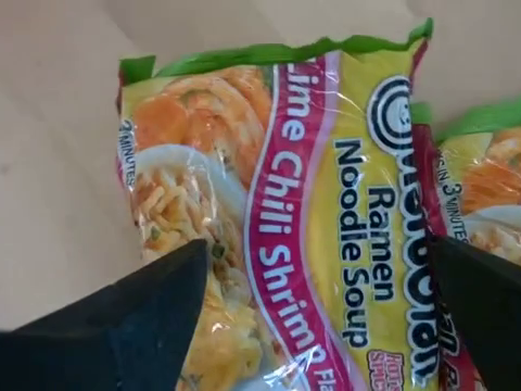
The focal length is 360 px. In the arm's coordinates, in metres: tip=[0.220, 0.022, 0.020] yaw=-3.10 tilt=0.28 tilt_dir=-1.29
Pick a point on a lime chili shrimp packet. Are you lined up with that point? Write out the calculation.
Lime chili shrimp packet: at (270, 206)
Where the gripper would land: (325, 255)
Gap right in the image ≈ -0.015 m
Gap up in the image ≈ 0.016 m
Image right, in the arm's axes = (cos(yaw), sin(yaw)) = (cos(-3.10), sin(-3.10)) = (-0.999, -0.042)
Image up, in the arm's axes = (-sin(yaw), cos(yaw)) = (0.042, -0.999)
Move = gap right × image right + gap up × image up = -0.015 × (-0.999, -0.042) + 0.016 × (0.042, -0.999) = (0.016, -0.015) m
Target = tip + move = (0.220, 0.022) + (0.016, -0.015) = (0.236, 0.007) m
Length of the move = √(0.016² + (-0.015)²) = 0.022 m
Lined up (within 0.02 m)? 0.022 ≥ 0.02, so no
